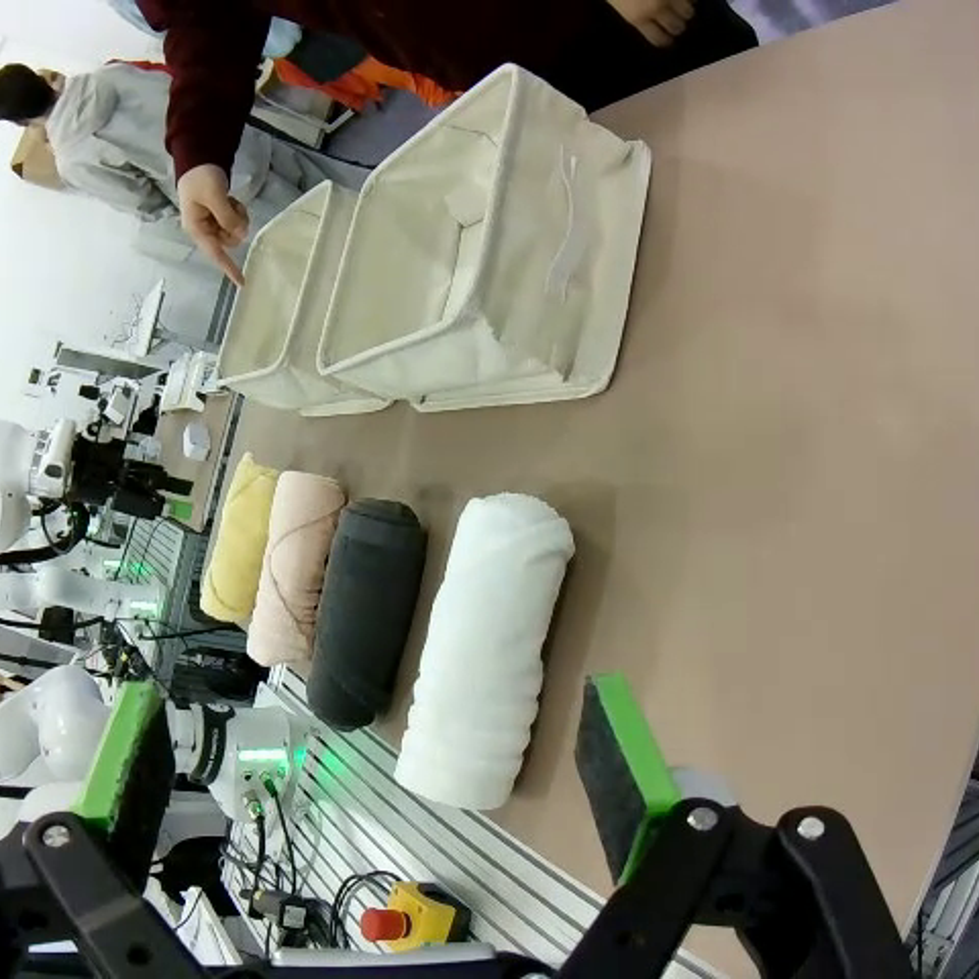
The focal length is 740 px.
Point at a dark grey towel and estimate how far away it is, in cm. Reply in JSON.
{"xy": [376, 559], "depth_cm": 63.2}
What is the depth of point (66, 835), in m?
0.089
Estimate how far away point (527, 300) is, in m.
0.477
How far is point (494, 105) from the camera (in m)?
0.520
